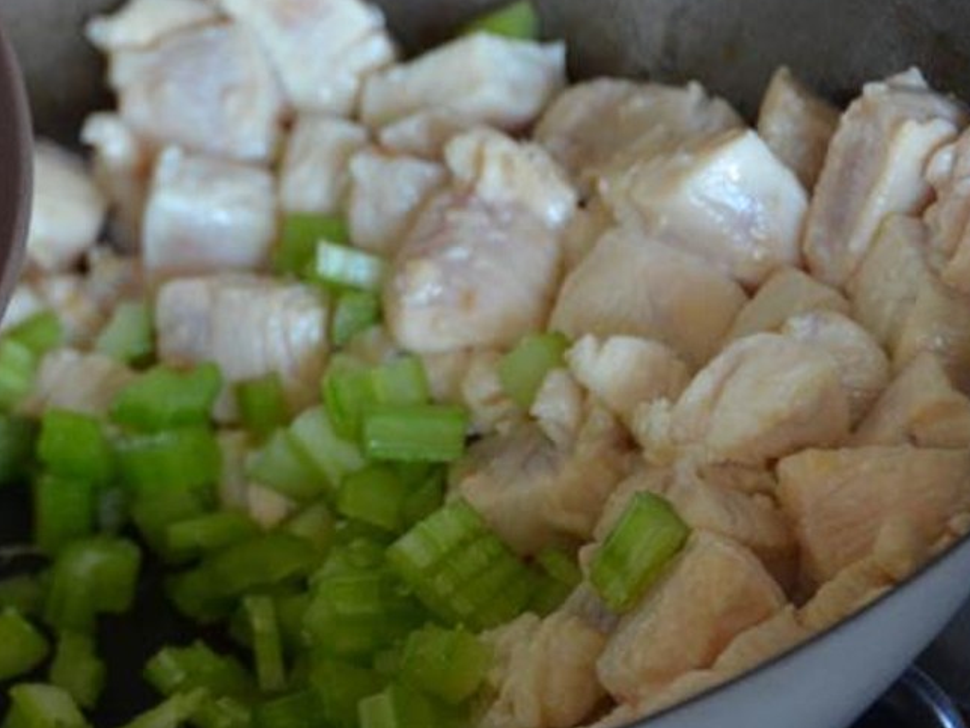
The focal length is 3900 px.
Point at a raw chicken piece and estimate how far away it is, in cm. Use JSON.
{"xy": [481, 249], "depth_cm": 60.4}
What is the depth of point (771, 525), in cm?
53.9
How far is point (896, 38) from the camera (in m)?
0.59
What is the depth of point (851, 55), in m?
0.60
